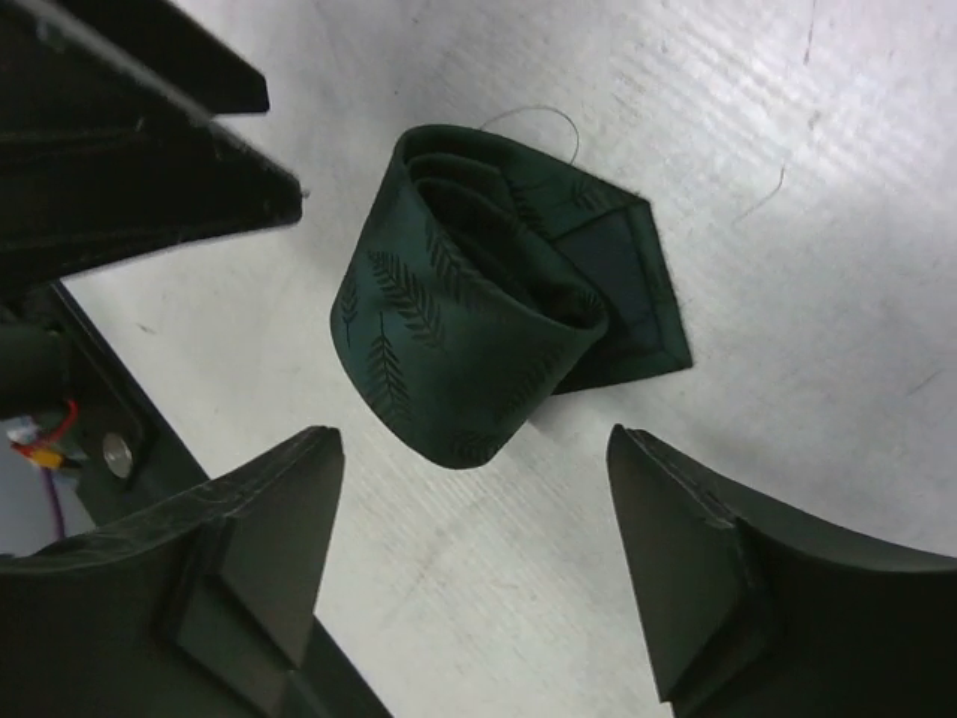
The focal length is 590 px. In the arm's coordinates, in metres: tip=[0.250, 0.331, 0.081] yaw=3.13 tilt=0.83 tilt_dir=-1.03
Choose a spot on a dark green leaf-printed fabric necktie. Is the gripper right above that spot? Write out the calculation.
Dark green leaf-printed fabric necktie: pixel (562, 305)
Spot straight below the gripper: (520, 401)
Gap right in the picture ~ 0.000 m
Gap up in the picture ~ 0.027 m
Picture right, in the arm's axes = (cos(yaw), sin(yaw)) = (cos(3.13), sin(3.13)) = (-1.000, 0.012)
Picture up, in the arm's axes = (-sin(yaw), cos(yaw)) = (-0.012, -1.000)
Move = gap right * picture right + gap up * picture up = 0.000 * (-1.000, 0.012) + 0.027 * (-0.012, -1.000) = (0.000, -0.027) m
New position = tip + move = (0.250, 0.331) + (0.000, -0.027) = (0.250, 0.304) m
Distance to move = sqrt(0.000**2 + (-0.027)**2) = 0.027 m
Lined up (within 0.02 m)? 0.027 >= 0.02, so no
